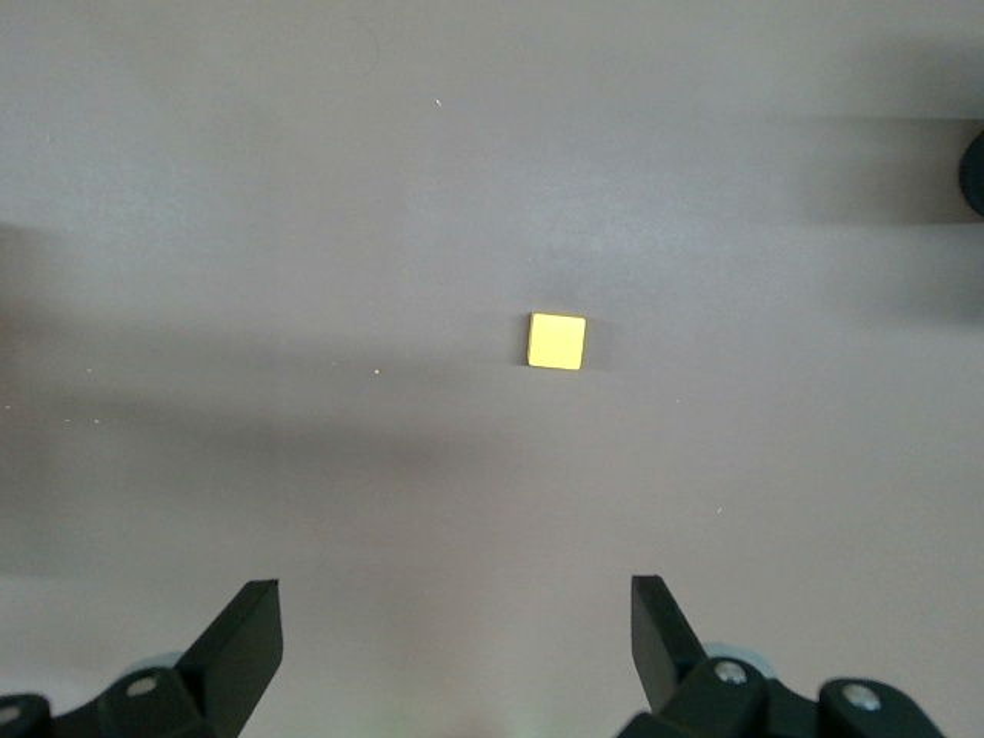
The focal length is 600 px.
How would you describe where the yellow block is, relative to the fingers, on all three gripper axes in cm? Format: JSON Count right and down and forward as positive.
Answer:
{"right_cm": 7.2, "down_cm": -4.8, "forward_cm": 41.1}
